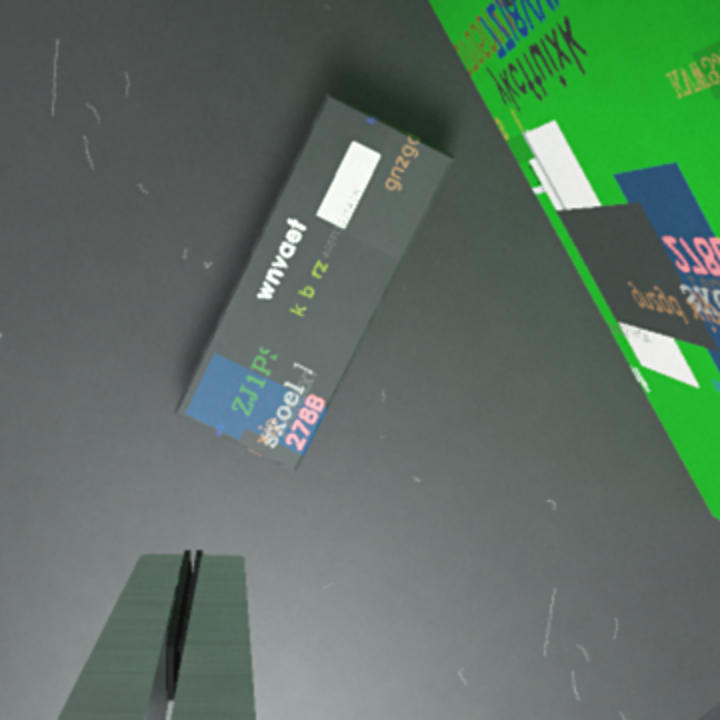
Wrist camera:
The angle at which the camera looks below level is 81 degrees.
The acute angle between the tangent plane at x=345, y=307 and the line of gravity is 90 degrees.
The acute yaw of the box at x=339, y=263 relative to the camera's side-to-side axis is 63 degrees.
